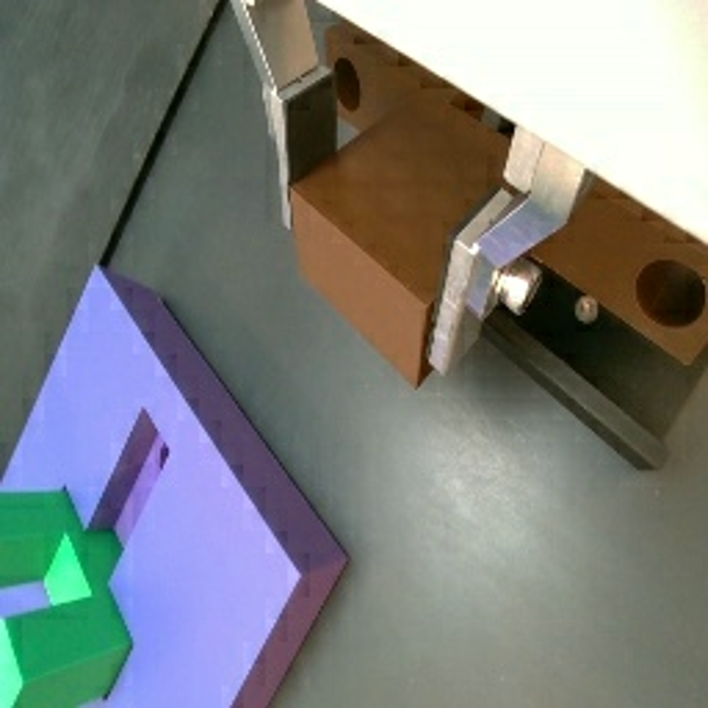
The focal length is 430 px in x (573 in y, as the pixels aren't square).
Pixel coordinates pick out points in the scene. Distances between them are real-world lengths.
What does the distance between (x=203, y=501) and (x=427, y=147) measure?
174 millimetres

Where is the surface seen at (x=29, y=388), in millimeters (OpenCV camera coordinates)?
(-294, 22, 399)

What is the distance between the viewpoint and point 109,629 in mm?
239

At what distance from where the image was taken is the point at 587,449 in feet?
0.661

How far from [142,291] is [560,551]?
0.305 metres

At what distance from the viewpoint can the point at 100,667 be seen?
0.765 ft

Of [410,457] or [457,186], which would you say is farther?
[410,457]

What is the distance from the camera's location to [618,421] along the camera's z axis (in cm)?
15.6

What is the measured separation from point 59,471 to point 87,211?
0.176 metres

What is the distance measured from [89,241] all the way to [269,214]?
0.186 metres

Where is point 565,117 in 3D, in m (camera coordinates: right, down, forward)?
(0.033, -0.027, 0.065)

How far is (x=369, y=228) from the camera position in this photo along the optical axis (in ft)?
0.488

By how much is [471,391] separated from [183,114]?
1.003 ft

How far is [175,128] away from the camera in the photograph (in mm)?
376

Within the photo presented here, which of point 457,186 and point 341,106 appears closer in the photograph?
point 457,186

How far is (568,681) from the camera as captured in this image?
0.630ft

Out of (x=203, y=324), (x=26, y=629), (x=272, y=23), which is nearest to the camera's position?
(x=272, y=23)

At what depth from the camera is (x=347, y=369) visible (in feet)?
0.872

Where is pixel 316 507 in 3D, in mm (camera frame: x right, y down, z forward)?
(-18, 68, 262)

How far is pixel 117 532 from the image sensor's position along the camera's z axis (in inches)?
11.41

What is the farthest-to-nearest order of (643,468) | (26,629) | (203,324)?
(203,324) → (26,629) → (643,468)

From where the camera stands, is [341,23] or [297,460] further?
[297,460]

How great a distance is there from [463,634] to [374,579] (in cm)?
5.0
